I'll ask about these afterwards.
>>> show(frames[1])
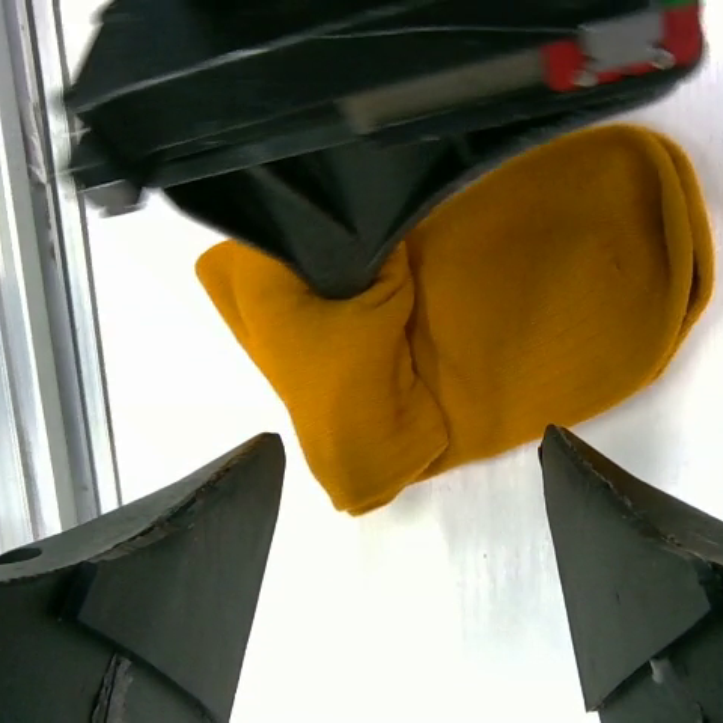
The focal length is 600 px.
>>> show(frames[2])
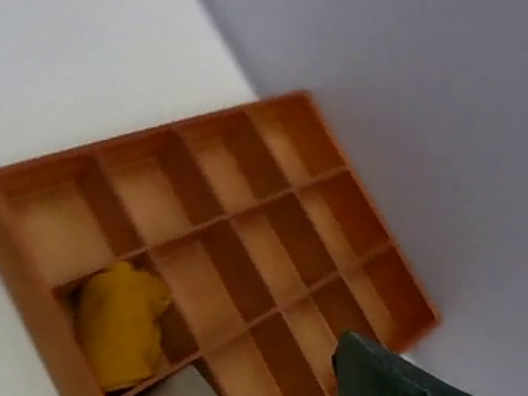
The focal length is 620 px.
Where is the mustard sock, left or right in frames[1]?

Right.

